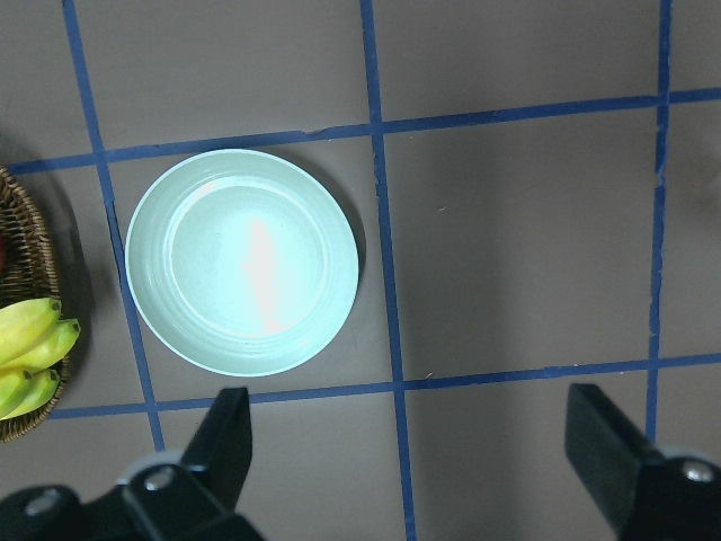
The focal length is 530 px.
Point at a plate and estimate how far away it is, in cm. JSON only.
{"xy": [241, 254], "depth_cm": 46.3}
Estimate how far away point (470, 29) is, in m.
0.424
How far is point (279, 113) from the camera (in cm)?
44.0
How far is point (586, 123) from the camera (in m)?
0.441
